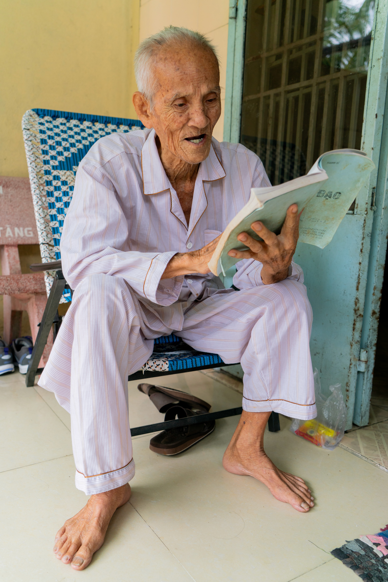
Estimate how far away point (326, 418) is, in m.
1.344
